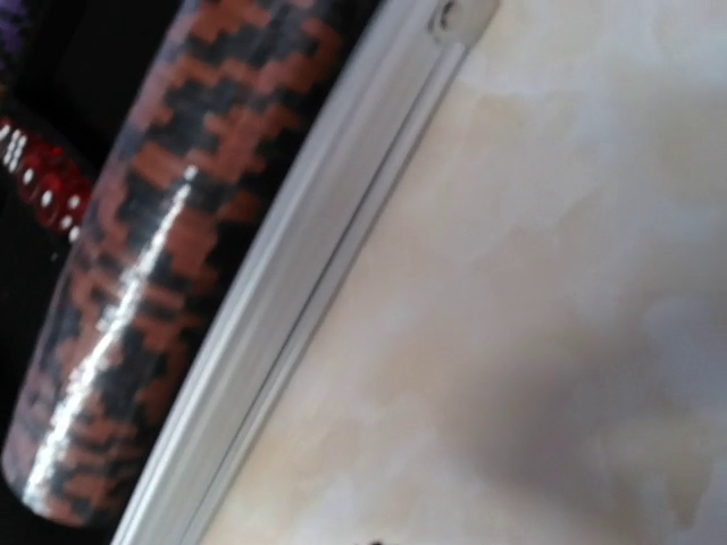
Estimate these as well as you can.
<question>Tell me which of point x=164, y=505 and point x=194, y=137 sits nearer to the lens.</question>
<answer>point x=194, y=137</answer>
<question>depth of point x=543, y=168
Report lengths in centimetres.</question>
<answer>11.2 centimeters</answer>
<question>How far does the camera sit from point x=419, y=346? Report lengths in centimetres.</question>
<answer>12.3 centimeters</answer>
<question>Give an estimate of the distance between point x=543, y=168 and point x=194, y=137. Report lengths in centimetres.</question>
<answer>6.8 centimeters</answer>
<question>what is distance of point x=631, y=284 to the camera
Report lengths in centimetres.</question>
<answer>10.2 centimeters</answer>
<question>Tell me how far into the scene point x=440, y=184 sits, measured from the camera. Report lengths in centimetres.</question>
<answer>12.3 centimeters</answer>
<question>From point x=567, y=434, how far is point x=440, y=184? Report lengths in centimetres.</question>
<answer>5.8 centimeters</answer>
<question>Can you tell how far point x=567, y=434 is from the camera? Report lengths in centimetres.</question>
<answer>10.6 centimeters</answer>
